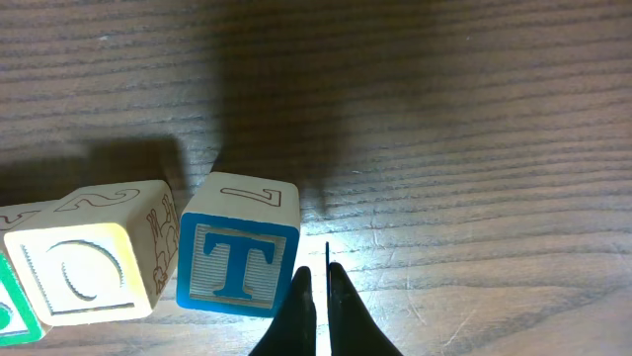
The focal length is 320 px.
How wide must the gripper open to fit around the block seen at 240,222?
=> Approximately 2.9 cm
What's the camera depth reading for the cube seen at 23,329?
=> Approximately 8.4 cm
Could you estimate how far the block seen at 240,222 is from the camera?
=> Approximately 8.2 cm
